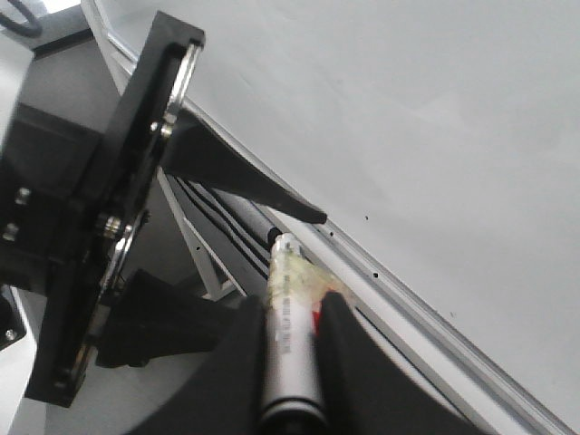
Can you tell if the spot at (x=506, y=128) is closer to the camera than the spot at (x=444, y=261)? Yes or no?
Yes
I want to know how far the spot at (x=391, y=323) is from the spot at (x=558, y=367). Reply in plain English.
Close to 131 mm.
How far back from the lens is the spot at (x=355, y=111)? Reply in plain English.
It's about 237 mm away.
What's the depth to the spot at (x=391, y=323)? Reply in plain English.
It's about 324 mm away.
